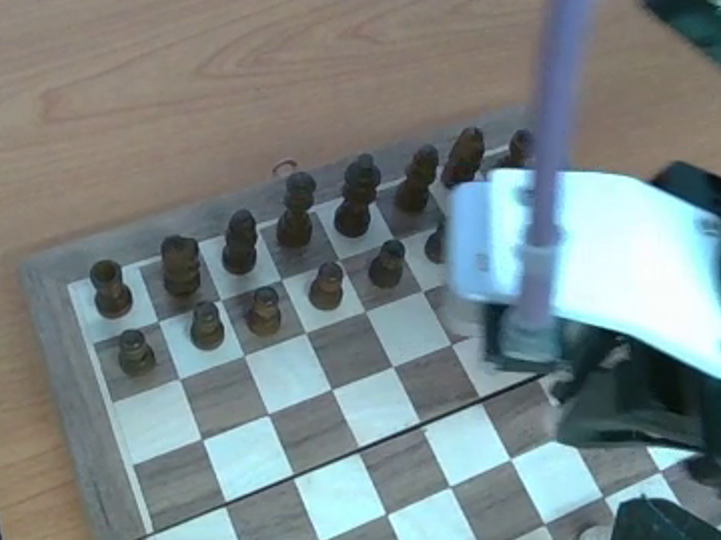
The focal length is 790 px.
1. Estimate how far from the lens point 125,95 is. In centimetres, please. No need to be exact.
44
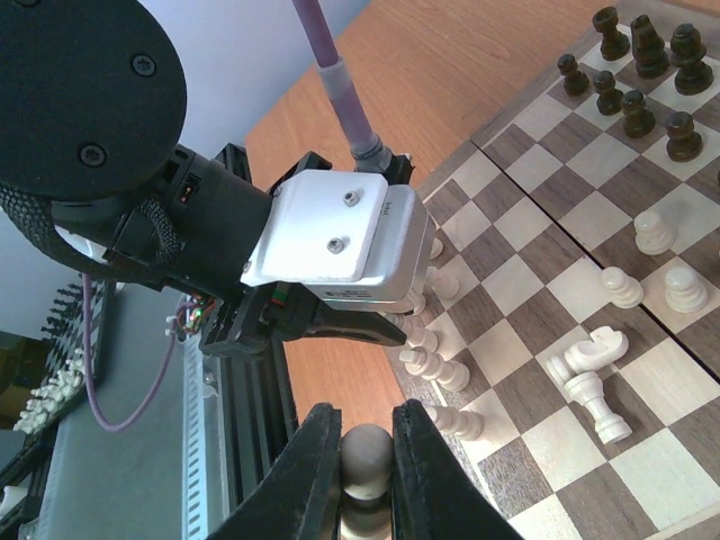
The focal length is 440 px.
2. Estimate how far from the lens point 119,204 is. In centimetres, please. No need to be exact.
16
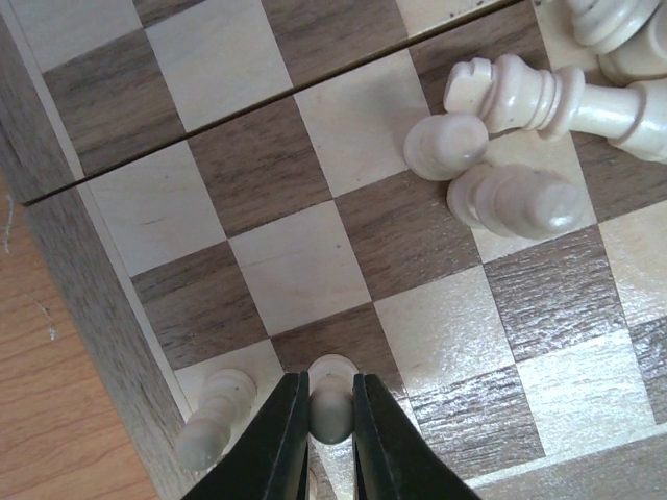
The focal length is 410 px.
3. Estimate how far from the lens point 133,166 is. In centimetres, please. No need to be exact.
11
